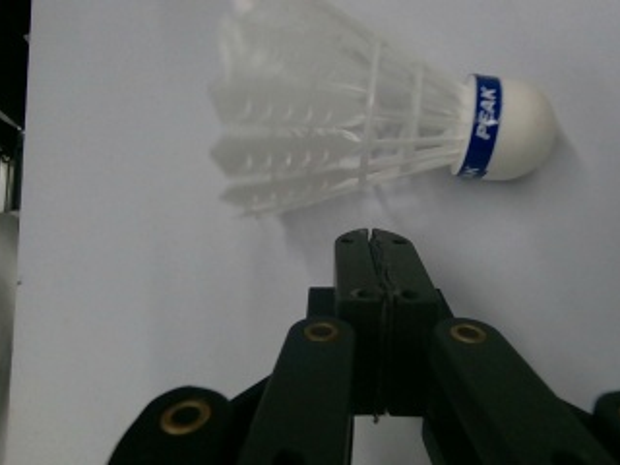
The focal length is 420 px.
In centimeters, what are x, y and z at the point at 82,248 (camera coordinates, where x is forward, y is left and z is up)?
(15.8, 8.4, -0.6)

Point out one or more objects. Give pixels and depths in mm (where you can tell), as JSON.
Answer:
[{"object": "feathers", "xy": [324, 124]}, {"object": "nose", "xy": [512, 117], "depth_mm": 103}]

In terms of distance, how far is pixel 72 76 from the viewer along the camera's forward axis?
0.197 meters

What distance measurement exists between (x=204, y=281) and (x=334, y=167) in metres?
0.056

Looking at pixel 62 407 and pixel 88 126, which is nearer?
pixel 62 407

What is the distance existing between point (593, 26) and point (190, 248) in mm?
144

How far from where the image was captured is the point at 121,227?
156mm

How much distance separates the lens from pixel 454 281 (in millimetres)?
111

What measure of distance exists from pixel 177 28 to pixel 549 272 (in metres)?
0.174

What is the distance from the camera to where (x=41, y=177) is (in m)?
0.179

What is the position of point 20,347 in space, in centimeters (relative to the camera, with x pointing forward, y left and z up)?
(15.1, 10.2, -4.1)

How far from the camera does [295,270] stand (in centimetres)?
12.8

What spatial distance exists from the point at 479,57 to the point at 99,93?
0.509 ft

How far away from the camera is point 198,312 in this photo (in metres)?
0.133

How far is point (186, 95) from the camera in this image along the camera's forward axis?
168 millimetres

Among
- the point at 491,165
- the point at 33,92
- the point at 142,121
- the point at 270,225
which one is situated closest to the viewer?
the point at 491,165

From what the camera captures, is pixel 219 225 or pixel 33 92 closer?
pixel 219 225

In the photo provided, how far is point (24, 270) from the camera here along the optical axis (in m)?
0.164
